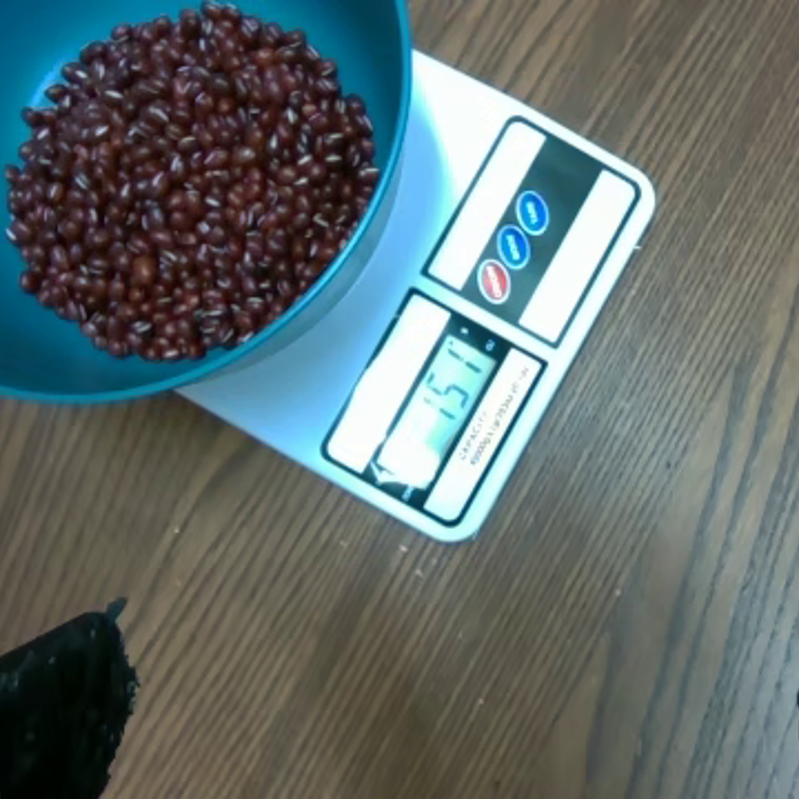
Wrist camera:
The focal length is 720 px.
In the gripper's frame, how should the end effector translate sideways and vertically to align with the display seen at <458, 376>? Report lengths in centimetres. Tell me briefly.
Move 0.8 cm to the left and 3.2 cm down.
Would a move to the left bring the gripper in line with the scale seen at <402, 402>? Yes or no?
yes
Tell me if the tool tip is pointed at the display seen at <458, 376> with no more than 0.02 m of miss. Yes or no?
no
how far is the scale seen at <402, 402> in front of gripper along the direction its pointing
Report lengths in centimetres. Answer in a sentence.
Looking down the gripper's axis, the fingertips are behind the scale seen at <402, 402> by 15.7 cm.
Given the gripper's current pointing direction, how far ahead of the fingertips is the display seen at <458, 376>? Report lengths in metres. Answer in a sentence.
The remaining forward travel before the fingers are even with the display seen at <458, 376> is 0.162 m.
